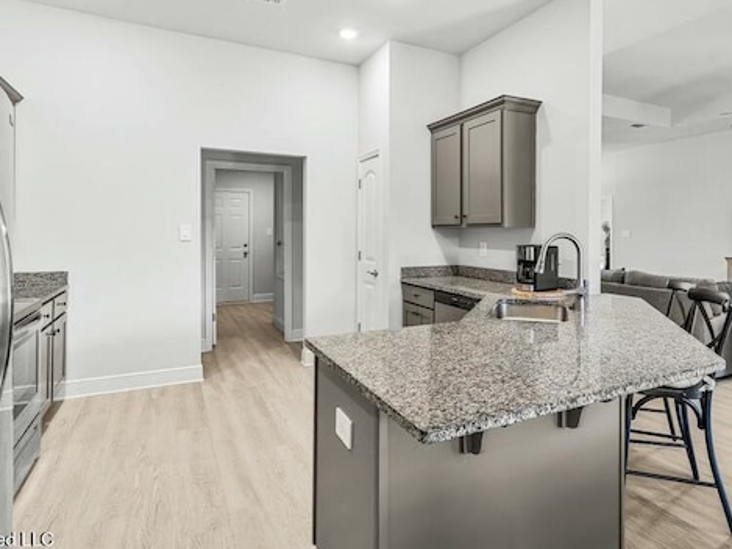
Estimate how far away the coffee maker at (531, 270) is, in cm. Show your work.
Endpoints: (537, 244), (537, 291)
Actual size ≈ 31.7 cm
Size in the image = 291 - 244 = 47 px
Focal length ≈ 490 px
Depth = focal length * actual size / size in the image = 490 * 31.7 / 47 = 330.5 cm
